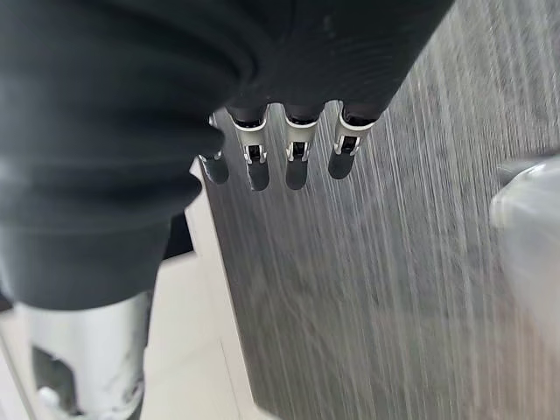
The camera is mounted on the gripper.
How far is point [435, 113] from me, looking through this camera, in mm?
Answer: 559 millimetres.
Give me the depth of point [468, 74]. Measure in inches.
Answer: 20.1 inches.
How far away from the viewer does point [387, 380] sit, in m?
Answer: 0.763 metres.
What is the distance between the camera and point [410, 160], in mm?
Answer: 607 millimetres.
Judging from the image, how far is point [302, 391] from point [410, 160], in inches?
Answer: 34.9 inches.
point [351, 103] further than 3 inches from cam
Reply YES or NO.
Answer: YES.
